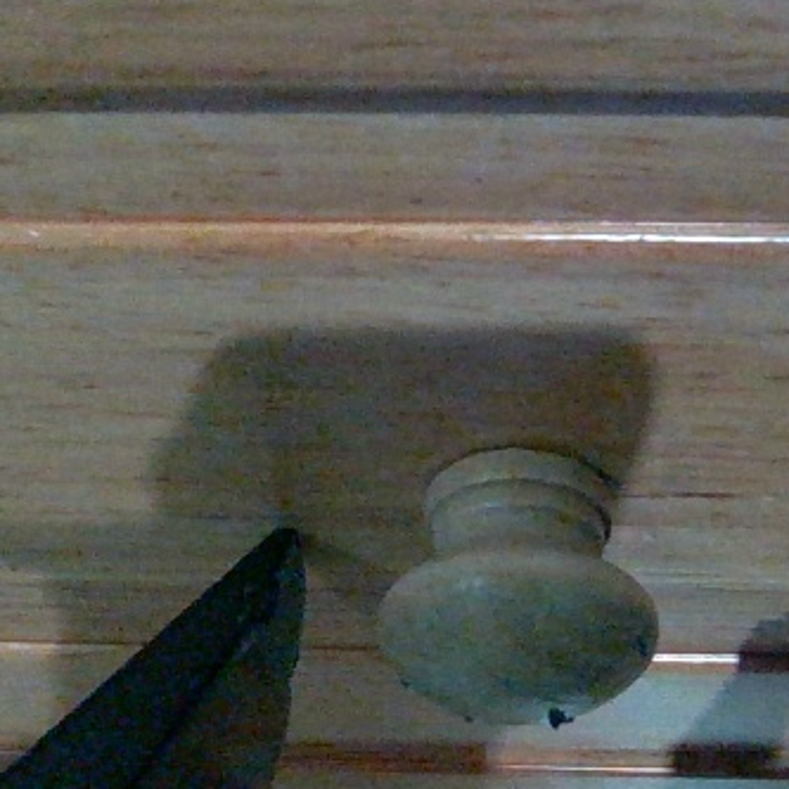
From the end effector fingertips to the round knob at [517, 629] it is 25 millimetres.
